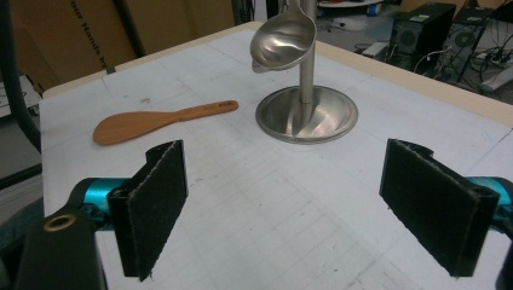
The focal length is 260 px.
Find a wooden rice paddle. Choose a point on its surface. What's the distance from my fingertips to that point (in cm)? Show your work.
Where the fingertips would meet: pixel (277, 160), depth ≈ 11.2 cm
Wooden rice paddle: pixel (127, 125), depth ≈ 40.0 cm
Forward = object depth - fingertip depth = 40.0 - 11.2 = 28.8 cm
Right of the fingertips ≈ -20.5 cm
Down from the fingertips ≈ -3.6 cm
Total distance = sqrt(forward^2 + right^2 + down^2) = sqrt(28.8^2 + (-20.5)^2 + (-3.6)^2) = 35.5 cm
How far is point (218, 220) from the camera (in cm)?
26.6
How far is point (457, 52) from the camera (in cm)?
137.7
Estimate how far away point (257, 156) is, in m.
0.33
